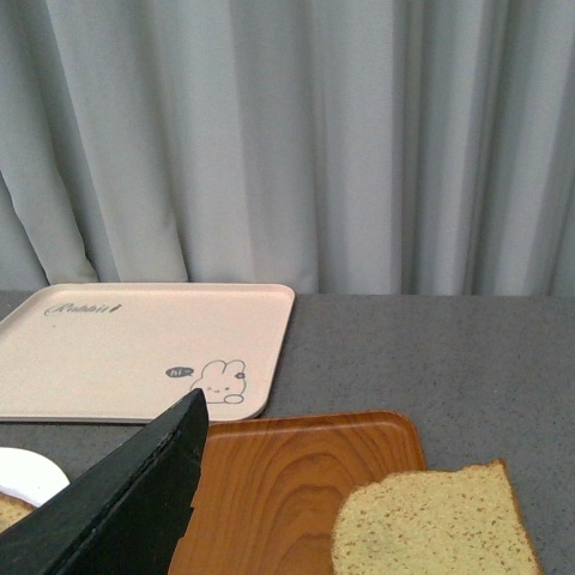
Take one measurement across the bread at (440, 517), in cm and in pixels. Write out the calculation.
True span ~ 13.7 cm
Edges: (337, 517), (521, 517)
Apparent span = 521 - 337 = 184 px
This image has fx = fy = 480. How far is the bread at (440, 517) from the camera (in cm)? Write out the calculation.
Distance = focal length * true span / apparent span = 480 * 13.7 / 184 = 35.7 cm
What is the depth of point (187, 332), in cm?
61.6
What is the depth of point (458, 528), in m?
0.35
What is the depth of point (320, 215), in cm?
66.3
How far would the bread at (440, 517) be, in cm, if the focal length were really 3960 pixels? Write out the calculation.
Distance = focal length * true span / apparent span = 3960 * 13.7 / 184 = 294.8 cm
